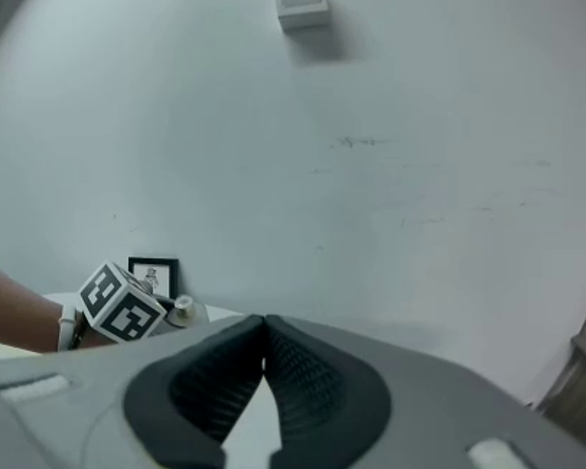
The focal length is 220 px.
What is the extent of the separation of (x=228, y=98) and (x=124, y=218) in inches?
15.23

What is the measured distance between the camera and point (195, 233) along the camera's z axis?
0.44 m

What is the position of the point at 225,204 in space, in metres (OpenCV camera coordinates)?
(-0.132, -0.059, 0.411)

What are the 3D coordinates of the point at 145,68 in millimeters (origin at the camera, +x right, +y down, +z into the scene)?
(-321, -364, 332)

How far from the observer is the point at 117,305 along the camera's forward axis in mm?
188

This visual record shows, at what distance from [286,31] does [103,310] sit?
513 millimetres

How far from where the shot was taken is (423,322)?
0.45 m

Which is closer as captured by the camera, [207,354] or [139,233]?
[207,354]

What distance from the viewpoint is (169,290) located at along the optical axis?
0.46 metres

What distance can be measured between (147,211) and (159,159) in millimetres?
127

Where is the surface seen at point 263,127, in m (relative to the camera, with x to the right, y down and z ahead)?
(-0.051, -0.193, 0.361)

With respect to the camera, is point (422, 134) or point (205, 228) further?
point (205, 228)

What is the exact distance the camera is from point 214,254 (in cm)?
44.7

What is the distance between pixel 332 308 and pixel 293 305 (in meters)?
0.08

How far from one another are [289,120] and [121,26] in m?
0.52

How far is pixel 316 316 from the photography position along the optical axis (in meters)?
0.47

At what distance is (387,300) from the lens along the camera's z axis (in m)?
0.44

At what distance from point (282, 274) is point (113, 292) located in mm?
306

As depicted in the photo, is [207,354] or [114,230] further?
[114,230]

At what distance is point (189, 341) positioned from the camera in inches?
3.14

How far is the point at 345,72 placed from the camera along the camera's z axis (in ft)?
1.05
